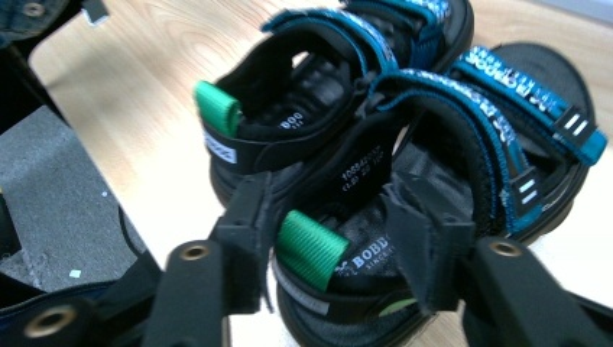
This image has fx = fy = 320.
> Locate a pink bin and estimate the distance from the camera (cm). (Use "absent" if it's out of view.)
absent
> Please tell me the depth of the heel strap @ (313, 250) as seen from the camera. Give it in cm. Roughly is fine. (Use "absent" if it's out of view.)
~10cm
